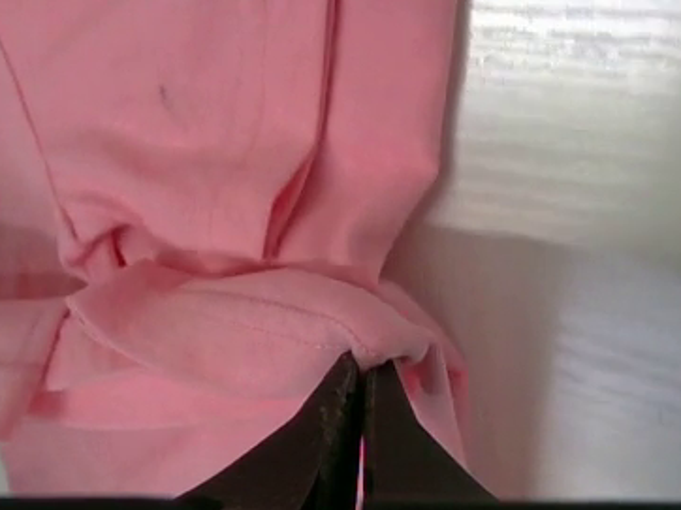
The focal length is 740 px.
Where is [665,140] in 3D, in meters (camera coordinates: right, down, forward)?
(0.065, -0.023, 0.143)

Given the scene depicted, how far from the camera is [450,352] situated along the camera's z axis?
0.181 metres

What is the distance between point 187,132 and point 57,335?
92 millimetres

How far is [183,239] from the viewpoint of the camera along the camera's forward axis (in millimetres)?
205

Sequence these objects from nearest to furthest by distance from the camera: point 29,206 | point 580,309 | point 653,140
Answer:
point 653,140 → point 580,309 → point 29,206

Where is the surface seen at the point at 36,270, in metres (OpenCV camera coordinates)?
(-0.107, 0.005, 0.269)

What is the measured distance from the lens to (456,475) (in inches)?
3.38

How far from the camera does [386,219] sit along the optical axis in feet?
0.581

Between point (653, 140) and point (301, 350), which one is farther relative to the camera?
point (301, 350)

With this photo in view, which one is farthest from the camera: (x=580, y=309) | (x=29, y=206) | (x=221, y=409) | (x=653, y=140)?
(x=29, y=206)

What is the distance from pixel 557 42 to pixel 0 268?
0.219 metres

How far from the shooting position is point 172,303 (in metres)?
0.202

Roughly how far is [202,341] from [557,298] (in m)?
0.091

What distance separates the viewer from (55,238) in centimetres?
25.5

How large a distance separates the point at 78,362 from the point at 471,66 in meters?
0.155

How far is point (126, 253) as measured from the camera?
0.228 m

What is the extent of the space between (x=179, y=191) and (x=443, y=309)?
0.255 ft

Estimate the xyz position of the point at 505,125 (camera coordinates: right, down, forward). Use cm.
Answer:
(3.6, -2.8, 16.1)

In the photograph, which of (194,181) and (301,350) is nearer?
(301,350)

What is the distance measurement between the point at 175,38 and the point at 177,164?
0.033 metres

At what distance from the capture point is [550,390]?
17.6cm

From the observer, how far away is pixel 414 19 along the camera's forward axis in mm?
161
